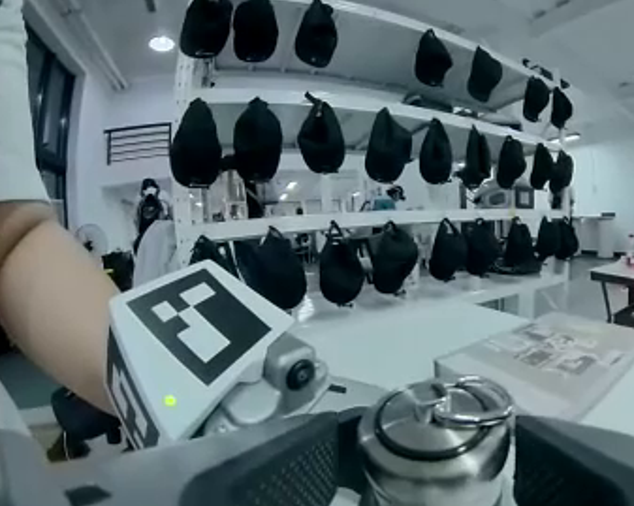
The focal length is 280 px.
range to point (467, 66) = 121 centimetres
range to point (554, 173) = 115 centimetres
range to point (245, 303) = 15 centimetres
